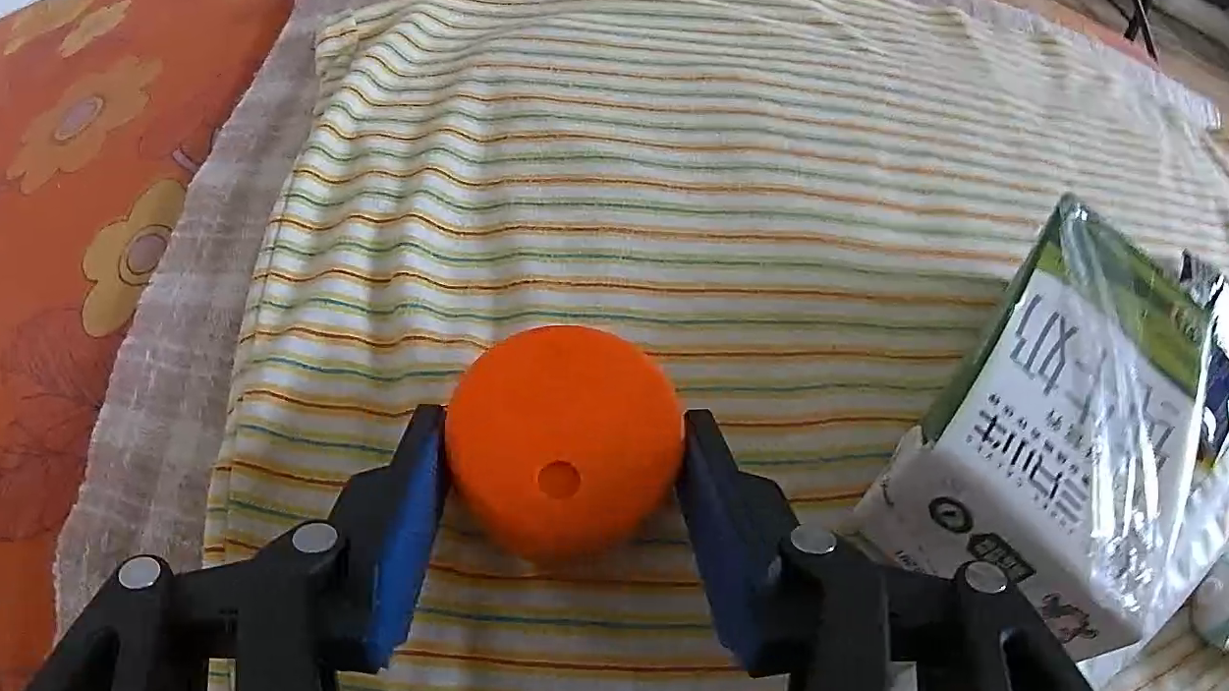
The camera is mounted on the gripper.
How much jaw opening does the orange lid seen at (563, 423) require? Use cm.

4.3

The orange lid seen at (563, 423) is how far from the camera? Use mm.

107

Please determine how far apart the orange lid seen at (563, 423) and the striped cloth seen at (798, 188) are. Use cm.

11.0

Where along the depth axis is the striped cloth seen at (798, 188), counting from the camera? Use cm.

17.2

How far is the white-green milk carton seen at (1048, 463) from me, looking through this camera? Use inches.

3.0

